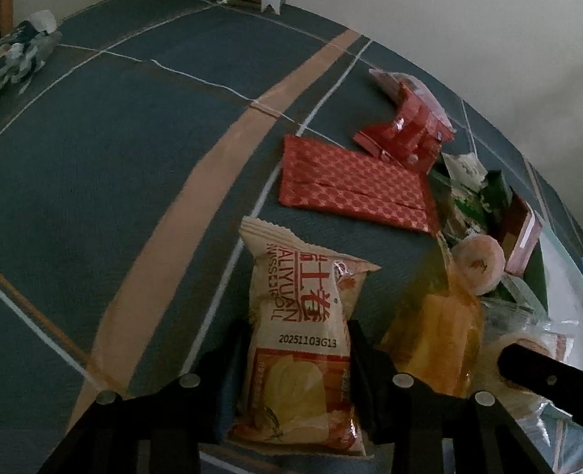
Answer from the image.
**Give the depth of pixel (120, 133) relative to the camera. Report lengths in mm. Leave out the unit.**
155

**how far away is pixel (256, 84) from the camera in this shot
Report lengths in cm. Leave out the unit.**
22.1

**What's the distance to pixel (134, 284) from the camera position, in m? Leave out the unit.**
0.118

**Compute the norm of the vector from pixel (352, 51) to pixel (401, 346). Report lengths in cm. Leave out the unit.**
38.9

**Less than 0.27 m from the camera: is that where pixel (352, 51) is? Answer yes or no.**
no

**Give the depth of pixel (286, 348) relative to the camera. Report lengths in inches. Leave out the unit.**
3.5

